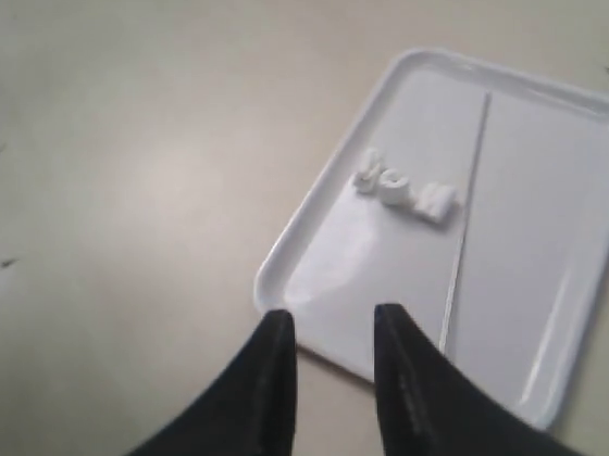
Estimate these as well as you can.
[request] Is the tray @ 597,198 beyond where the jaws end up after a 300 millimetres advance along their pointing direction? Reply YES or NO.
[reply] NO.
[request] Exercise: find the lateral displacement from the fingertips to the tray @ 597,198. (in millimeters) Answer in a sentence.
[reply] Relative to the jaws, the side-to-side position of the tray @ 597,198 is 183 millimetres to the right.
